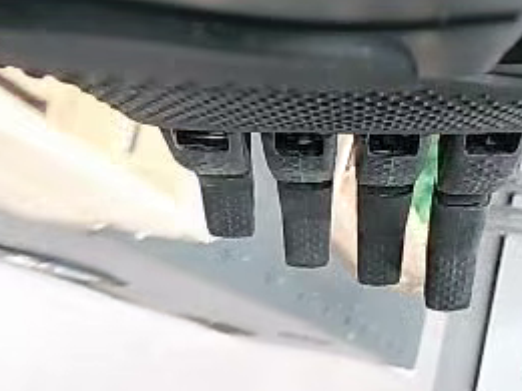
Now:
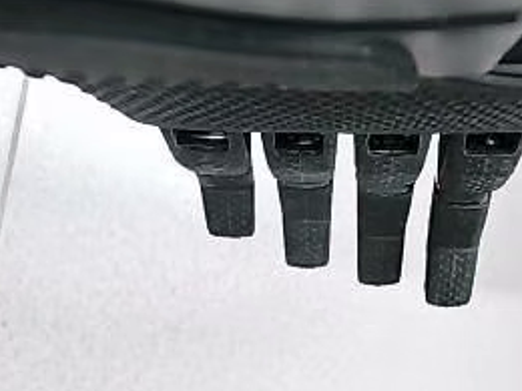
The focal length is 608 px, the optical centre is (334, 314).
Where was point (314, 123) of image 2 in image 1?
on the gripper
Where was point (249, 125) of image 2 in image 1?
on the gripper
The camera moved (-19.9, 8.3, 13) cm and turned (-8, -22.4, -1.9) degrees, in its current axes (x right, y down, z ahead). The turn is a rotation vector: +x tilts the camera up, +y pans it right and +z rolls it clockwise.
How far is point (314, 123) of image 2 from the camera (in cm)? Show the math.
In image 1: it moves with the camera, so can't triangulate
Depth ≈ 8.9 cm
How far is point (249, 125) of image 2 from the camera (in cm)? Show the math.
In image 1: it moves with the camera, so can't triangulate
Depth ≈ 9.3 cm
